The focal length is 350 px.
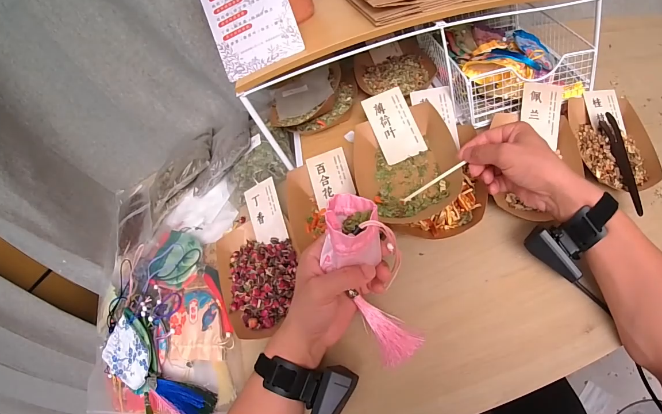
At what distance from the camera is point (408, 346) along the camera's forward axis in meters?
0.344

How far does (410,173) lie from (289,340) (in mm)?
243

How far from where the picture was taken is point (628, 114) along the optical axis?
36.2cm

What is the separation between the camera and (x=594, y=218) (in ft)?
0.843

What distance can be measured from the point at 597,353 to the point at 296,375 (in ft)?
1.032

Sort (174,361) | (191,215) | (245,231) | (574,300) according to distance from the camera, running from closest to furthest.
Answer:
(574,300) < (174,361) < (245,231) < (191,215)

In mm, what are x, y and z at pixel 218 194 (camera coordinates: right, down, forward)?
(-189, -23, 571)

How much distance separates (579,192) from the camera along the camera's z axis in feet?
0.861

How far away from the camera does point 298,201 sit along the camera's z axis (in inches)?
18.55

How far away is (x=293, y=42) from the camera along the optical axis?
1.248 ft

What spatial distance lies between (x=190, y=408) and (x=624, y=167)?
61.5 centimetres

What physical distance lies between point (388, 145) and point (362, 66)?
0.223 meters

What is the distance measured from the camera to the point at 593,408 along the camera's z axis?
2.257 feet

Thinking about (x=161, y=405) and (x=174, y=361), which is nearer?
(x=161, y=405)

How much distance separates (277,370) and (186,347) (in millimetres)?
173

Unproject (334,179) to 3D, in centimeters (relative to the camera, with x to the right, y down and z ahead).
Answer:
(0.4, -3.7, 48.2)

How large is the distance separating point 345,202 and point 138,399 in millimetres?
395

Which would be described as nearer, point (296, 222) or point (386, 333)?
point (386, 333)

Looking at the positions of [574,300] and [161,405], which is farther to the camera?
[161,405]

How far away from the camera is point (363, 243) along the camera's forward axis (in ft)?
1.007

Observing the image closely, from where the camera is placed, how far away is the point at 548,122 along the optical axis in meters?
0.400

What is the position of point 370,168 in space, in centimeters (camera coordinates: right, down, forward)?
(5.0, -4.9, 44.3)

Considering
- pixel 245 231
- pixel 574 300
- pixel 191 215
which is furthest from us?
pixel 191 215
